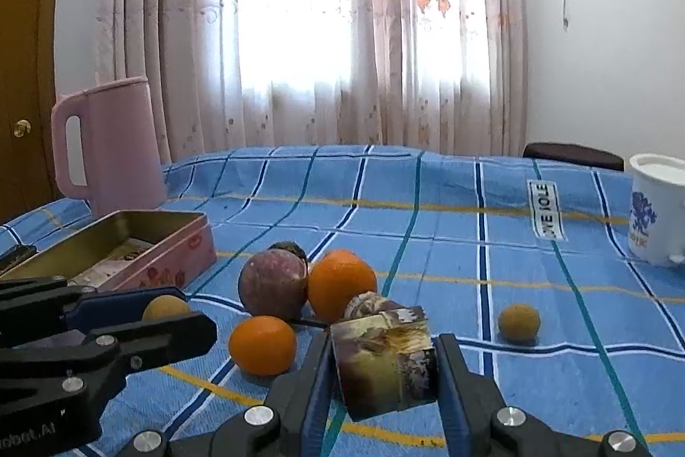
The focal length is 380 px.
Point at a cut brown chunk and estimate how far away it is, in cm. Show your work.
Position in the image: (384, 365)
Edge pixels: (336, 362), (431, 342)
Apparent size = sqrt((431 - 336)^2 + (362 - 342)^2) = 97 px
Actual size ≈ 2.8 cm
Distance from the camera = focal length * actual size / apparent size = 380 * 2.8 / 97 = 11.0 cm
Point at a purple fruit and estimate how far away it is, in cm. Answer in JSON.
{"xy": [273, 283], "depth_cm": 23.3}
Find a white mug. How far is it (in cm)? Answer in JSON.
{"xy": [663, 211], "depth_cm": 28.7}
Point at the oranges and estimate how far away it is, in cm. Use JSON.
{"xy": [341, 286], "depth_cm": 23.6}
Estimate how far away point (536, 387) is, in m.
0.18
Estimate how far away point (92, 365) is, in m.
0.09
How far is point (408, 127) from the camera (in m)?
1.70
